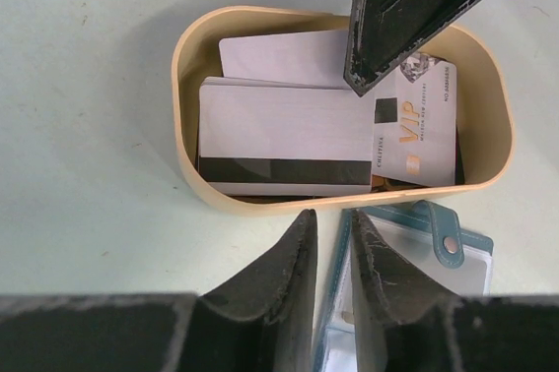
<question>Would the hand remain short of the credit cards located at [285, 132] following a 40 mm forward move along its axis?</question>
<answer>yes</answer>
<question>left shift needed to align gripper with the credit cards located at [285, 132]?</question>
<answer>yes</answer>
